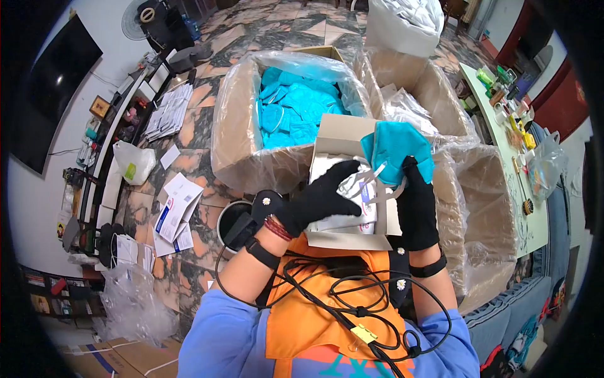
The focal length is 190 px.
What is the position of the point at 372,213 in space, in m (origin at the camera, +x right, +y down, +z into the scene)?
(0.186, 0.075, 0.496)

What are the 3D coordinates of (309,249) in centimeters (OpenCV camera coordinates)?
(1.8, 17.6, 51.2)

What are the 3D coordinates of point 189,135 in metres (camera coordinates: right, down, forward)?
(-0.867, -0.379, 1.259)

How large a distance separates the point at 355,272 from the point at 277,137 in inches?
21.41

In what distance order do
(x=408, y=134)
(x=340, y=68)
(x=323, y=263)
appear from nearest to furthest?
(x=408, y=134) → (x=323, y=263) → (x=340, y=68)

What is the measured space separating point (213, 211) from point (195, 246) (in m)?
0.254

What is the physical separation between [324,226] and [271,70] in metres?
0.753

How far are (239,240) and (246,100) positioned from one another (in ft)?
1.805

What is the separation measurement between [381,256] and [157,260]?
1.351 m

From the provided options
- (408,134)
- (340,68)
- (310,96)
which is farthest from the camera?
(310,96)

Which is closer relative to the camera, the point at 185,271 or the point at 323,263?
the point at 323,263

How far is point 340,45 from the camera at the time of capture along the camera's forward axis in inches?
56.65

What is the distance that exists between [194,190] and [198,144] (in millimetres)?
379

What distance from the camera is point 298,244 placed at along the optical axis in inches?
20.31

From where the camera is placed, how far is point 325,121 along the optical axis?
20.27 inches

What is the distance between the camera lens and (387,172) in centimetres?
30.1

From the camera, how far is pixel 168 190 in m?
1.016

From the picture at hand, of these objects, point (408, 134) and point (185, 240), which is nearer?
point (408, 134)

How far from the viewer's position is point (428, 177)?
283 millimetres

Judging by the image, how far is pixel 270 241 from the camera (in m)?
0.310

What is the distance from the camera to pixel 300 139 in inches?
28.16

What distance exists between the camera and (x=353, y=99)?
66.9cm
